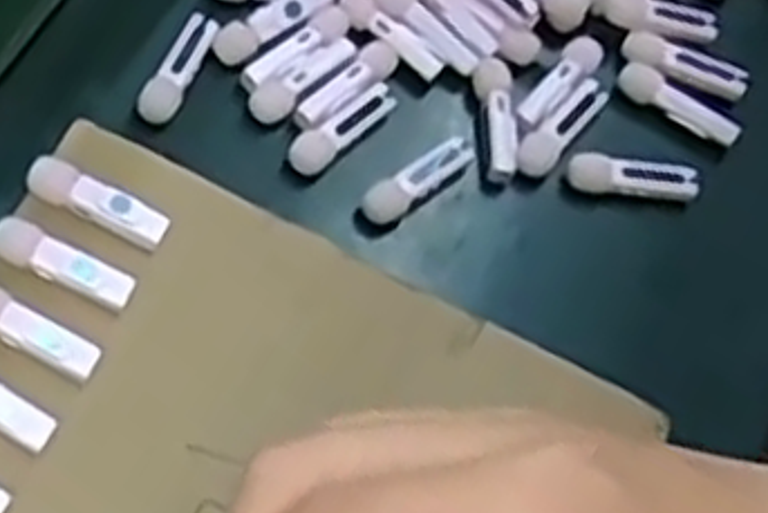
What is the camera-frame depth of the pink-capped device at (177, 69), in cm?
73.3
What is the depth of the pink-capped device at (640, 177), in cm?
72.8
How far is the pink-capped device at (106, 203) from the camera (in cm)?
63.9
